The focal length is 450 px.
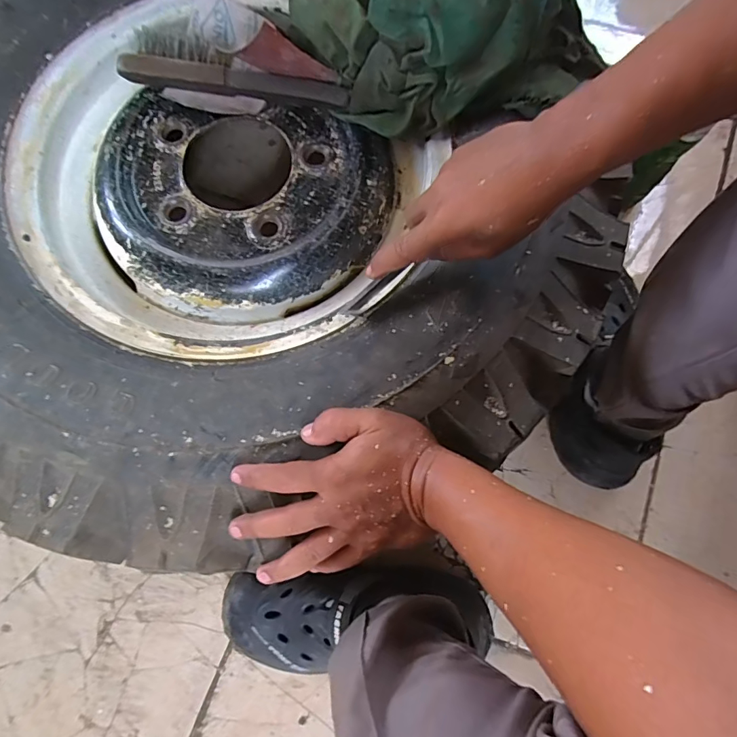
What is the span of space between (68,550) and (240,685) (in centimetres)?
26.9

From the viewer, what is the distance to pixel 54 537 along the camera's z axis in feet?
1.152

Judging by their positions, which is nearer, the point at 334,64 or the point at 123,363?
the point at 123,363

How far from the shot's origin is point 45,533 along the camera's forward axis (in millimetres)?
352

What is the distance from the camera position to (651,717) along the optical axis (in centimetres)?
14.5

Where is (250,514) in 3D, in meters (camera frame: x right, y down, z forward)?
(-0.090, 0.111, 0.343)

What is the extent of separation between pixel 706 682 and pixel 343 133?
0.504m

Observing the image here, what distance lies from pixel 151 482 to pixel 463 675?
0.255 meters

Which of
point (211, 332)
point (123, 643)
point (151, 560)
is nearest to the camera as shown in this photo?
point (151, 560)

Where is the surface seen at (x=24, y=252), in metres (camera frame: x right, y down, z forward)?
(-0.325, -0.109, 0.430)

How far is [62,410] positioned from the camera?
35.9cm

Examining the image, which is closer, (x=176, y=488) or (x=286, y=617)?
(x=176, y=488)

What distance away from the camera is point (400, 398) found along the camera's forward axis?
36.4cm

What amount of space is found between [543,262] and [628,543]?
0.849 feet

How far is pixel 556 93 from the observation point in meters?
0.428

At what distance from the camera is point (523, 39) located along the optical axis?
40.4 cm

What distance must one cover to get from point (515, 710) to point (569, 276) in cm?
32.8

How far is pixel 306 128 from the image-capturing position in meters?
0.498

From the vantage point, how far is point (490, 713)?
226 mm

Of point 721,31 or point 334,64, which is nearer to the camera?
point 721,31

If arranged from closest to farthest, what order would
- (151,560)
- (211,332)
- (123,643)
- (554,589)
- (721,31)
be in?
1. (554,589)
2. (721,31)
3. (151,560)
4. (211,332)
5. (123,643)

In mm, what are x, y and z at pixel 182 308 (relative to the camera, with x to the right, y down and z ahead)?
(-190, -62, 466)

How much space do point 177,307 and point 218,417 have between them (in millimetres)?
166
